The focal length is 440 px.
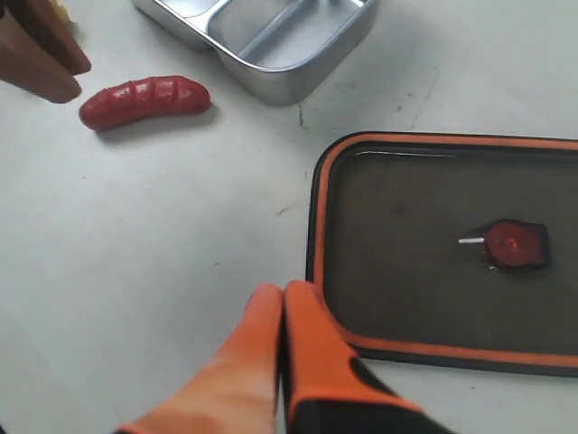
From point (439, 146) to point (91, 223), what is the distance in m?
0.253

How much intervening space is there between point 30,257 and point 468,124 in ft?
1.072

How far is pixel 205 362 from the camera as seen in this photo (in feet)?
0.928

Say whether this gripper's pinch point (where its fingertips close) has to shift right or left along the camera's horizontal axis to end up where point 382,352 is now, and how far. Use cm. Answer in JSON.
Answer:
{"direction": "right", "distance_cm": 5.8}

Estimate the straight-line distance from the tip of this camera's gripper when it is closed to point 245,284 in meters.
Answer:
0.182

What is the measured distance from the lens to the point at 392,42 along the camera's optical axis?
357mm

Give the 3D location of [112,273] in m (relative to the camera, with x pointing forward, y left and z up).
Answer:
(0.306, 0.120, -0.052)

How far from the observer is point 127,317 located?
0.295 metres

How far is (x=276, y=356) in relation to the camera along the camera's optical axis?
8.4 cm

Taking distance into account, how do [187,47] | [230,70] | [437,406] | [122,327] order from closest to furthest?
[437,406] < [122,327] < [230,70] < [187,47]

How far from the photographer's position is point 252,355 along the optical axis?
0.264ft

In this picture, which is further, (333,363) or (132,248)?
(132,248)

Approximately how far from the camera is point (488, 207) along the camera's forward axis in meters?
0.304

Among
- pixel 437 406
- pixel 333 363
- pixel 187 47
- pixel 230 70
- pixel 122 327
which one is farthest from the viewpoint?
pixel 187 47

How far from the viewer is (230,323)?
290mm

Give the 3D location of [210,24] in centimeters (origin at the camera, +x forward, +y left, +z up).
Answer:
(31.0, 5.3, 11.9)

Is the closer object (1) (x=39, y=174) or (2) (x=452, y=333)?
(2) (x=452, y=333)

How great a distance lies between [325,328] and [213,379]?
0.027m

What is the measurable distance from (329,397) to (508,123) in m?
0.311

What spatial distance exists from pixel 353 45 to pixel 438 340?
22.2 cm

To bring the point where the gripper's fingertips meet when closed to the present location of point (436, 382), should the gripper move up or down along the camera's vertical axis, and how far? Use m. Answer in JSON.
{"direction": "down", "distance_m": 0.078}

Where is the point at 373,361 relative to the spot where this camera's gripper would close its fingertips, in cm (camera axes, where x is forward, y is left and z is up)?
(15.6, -5.4, -6.9)

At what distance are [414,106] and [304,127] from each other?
8.4cm

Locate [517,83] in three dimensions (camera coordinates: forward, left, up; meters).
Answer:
(0.336, -0.172, 0.085)

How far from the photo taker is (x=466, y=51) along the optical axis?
34.9 centimetres

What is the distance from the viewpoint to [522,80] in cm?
33.6
